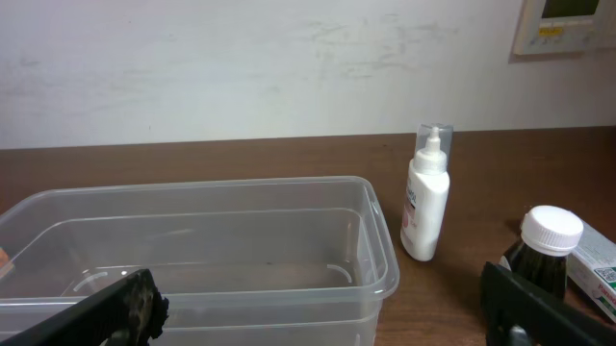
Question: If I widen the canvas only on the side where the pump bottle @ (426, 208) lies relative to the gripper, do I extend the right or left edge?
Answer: right

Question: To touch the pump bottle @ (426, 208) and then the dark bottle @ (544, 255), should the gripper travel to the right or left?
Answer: right

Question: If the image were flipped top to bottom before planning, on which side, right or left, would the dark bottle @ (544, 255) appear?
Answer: right

